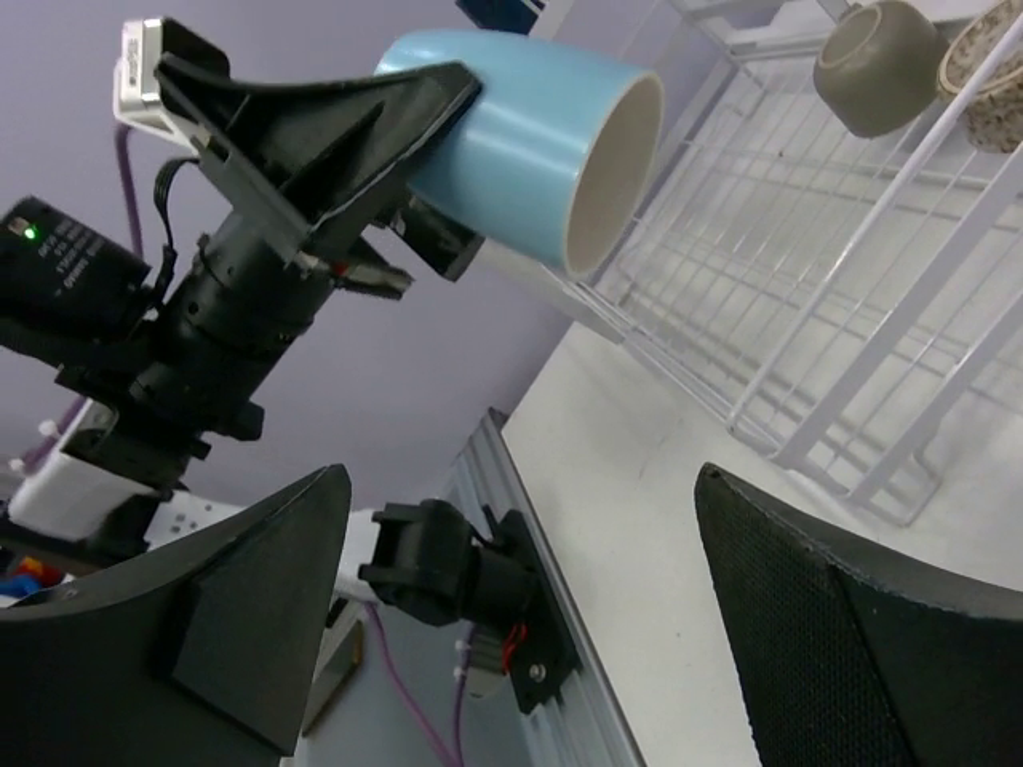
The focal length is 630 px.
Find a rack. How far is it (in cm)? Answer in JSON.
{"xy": [796, 326], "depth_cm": 25.1}
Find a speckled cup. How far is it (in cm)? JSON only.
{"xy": [993, 119], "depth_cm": 29.5}
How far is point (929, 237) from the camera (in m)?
0.381
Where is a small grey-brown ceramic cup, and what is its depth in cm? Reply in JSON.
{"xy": [875, 71], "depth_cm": 35.1}
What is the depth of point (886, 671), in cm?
7.3
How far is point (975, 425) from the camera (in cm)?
31.3
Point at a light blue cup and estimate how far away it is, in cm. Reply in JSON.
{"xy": [541, 168], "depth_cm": 21.8}
